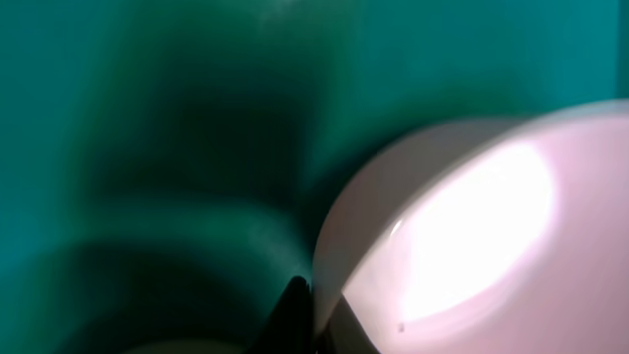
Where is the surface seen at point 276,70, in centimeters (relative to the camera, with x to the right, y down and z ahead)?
(-1.2, -3.3, 10.1)

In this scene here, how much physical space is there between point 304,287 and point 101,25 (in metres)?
0.09

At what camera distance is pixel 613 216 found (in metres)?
0.12

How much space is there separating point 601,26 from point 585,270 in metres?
0.09

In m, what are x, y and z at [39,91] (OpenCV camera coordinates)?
(-0.079, -0.025, 0.093)

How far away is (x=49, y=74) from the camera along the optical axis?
0.09 meters

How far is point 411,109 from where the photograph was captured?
11.2 centimetres

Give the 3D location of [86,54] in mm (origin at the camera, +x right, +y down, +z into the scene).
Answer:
(-65, -35, 92)

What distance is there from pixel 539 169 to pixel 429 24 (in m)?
0.07

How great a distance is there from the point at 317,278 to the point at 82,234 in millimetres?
82

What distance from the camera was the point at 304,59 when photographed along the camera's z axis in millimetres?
101

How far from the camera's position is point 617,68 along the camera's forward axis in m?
0.12

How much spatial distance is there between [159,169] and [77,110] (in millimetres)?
28

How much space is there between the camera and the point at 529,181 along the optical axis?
0.12 metres

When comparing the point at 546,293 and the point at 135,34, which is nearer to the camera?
the point at 135,34

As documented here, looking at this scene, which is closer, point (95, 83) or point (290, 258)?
point (95, 83)

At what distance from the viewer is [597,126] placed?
0.12m

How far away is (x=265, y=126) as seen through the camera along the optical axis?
0.348 ft

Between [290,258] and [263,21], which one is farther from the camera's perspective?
[290,258]

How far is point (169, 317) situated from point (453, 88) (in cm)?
13.2

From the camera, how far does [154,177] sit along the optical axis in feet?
0.35
